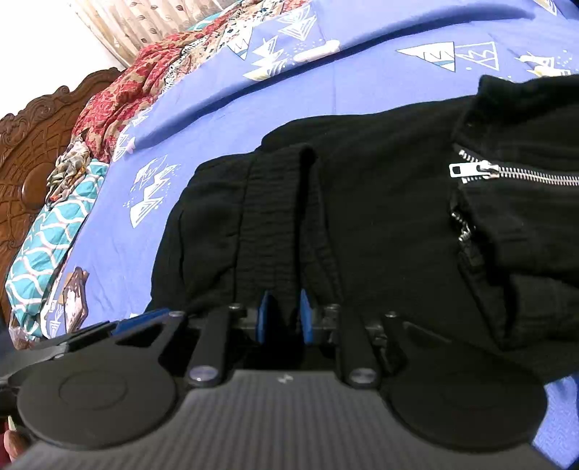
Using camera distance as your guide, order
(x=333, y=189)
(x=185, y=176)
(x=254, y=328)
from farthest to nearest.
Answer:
(x=185, y=176) > (x=333, y=189) > (x=254, y=328)

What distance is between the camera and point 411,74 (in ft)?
0.821

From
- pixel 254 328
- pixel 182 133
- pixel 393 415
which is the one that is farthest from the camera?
pixel 182 133

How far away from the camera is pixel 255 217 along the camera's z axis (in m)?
0.181

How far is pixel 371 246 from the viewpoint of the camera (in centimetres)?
15.0

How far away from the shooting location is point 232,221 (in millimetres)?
190

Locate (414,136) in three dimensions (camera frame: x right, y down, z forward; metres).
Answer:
(0.085, -0.061, 0.156)

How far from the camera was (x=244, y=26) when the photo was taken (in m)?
0.496

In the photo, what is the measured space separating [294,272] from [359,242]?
0.145 ft

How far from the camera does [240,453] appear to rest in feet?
0.108

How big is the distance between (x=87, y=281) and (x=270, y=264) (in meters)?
0.407

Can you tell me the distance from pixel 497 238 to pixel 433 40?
1.159 feet

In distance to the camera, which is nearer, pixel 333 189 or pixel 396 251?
pixel 396 251

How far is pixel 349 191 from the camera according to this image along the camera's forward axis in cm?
17.8

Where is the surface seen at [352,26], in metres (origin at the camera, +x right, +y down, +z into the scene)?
(0.113, -0.336, 0.346)

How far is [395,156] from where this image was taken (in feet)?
0.544

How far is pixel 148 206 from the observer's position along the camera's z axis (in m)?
0.378

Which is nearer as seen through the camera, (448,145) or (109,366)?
(109,366)

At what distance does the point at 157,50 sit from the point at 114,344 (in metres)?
1.252

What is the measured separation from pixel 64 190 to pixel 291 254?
86.3cm

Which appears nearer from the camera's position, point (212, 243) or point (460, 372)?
point (460, 372)

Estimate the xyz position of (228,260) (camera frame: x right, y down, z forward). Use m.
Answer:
(-0.034, 0.019, 0.162)

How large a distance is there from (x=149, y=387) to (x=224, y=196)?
0.174 metres
